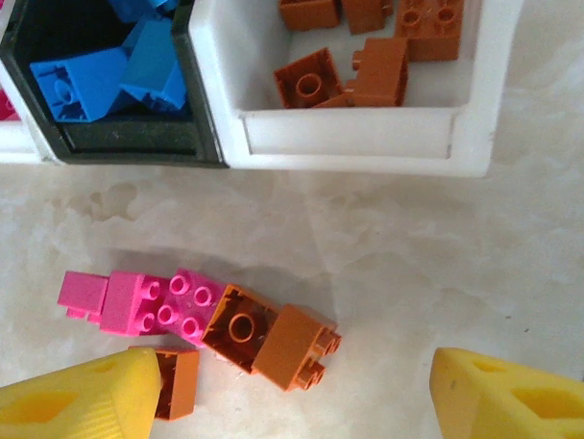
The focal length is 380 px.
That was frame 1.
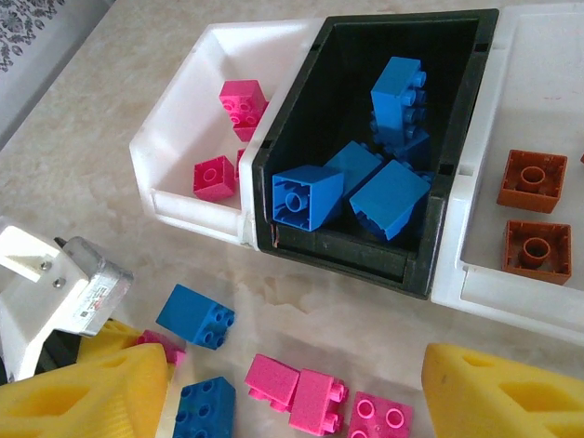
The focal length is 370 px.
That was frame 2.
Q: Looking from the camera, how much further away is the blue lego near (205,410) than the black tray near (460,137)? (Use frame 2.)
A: Depth difference is 31 mm.
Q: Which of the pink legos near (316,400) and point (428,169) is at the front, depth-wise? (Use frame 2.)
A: The pink legos near (316,400) is nearer.
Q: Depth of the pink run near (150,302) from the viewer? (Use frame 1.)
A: That's 197 mm.
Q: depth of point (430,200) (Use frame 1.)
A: It's roughly 185 mm from the lens.
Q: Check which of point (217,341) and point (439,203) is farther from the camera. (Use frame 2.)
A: That would be point (217,341).
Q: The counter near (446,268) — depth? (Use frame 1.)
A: Depth: 174 mm.
